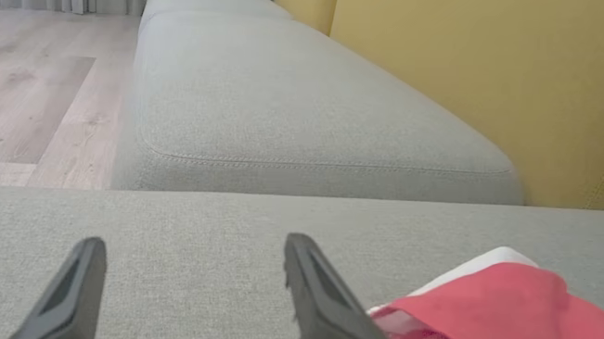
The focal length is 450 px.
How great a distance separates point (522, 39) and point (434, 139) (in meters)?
0.25

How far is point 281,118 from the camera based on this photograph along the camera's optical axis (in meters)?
0.64

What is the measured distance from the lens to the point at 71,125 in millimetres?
1362

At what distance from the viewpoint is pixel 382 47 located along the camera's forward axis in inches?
48.80

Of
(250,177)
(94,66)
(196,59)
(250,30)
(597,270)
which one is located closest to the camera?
(597,270)

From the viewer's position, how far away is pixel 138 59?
3.263 ft

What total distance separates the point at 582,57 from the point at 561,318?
561mm

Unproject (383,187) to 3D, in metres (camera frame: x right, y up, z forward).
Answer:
(0.100, -0.024, 0.619)

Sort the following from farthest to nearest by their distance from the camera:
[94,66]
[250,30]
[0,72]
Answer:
[94,66], [0,72], [250,30]

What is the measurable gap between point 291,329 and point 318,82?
1.931ft

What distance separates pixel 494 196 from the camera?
68.4cm

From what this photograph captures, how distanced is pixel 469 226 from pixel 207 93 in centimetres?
42.0

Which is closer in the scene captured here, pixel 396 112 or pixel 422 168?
pixel 422 168

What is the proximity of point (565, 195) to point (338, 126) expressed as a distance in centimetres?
32.4

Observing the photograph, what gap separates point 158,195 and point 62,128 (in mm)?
1156

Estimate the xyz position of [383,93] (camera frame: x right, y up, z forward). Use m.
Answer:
(0.131, 0.128, 0.834)

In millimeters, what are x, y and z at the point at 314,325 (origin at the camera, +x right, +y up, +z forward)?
(2, -28, 83)

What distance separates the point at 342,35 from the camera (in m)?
1.50

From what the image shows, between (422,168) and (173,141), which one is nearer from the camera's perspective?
(173,141)

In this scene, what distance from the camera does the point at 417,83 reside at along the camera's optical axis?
3.471ft

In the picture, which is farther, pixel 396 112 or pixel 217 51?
pixel 217 51

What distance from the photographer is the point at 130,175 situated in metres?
0.56

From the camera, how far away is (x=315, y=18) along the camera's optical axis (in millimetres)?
1694
